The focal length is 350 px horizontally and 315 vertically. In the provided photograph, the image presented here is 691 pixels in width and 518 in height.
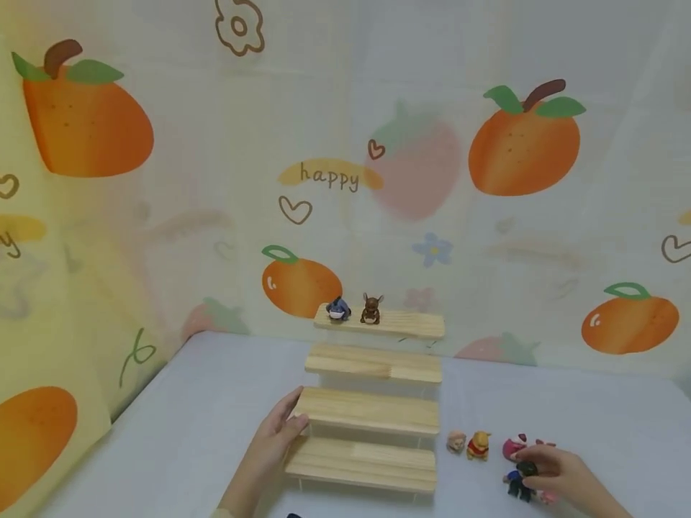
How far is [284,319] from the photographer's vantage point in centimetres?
73.6

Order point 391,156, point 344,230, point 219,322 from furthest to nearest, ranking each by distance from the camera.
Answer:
point 219,322 > point 344,230 > point 391,156

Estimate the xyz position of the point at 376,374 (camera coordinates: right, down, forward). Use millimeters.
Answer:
(45, 185, 499)

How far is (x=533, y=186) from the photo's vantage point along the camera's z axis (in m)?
0.485

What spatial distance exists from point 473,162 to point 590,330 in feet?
1.420

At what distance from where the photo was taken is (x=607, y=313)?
584 mm

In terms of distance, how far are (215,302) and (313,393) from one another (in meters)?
0.358

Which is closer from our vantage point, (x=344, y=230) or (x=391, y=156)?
(x=391, y=156)

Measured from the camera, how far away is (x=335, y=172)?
20.77 inches

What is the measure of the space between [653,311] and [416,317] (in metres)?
0.437

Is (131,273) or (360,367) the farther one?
(131,273)

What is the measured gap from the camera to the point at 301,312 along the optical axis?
0.709 meters

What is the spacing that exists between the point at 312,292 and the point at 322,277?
0.046 metres

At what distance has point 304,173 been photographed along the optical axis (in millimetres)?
537

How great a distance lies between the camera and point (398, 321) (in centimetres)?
53.4

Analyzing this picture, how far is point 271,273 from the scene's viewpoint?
67.8 centimetres

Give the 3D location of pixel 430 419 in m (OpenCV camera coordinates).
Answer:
(0.119, 0.251, 0.478)

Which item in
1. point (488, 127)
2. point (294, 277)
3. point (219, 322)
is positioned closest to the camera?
point (488, 127)

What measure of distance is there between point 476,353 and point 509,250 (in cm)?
28.0

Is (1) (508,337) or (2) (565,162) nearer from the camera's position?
(2) (565,162)

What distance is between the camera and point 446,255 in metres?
0.574

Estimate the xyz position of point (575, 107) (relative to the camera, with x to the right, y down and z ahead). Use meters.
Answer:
(0.295, -0.218, 0.419)

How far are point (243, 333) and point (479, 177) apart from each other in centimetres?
60.4
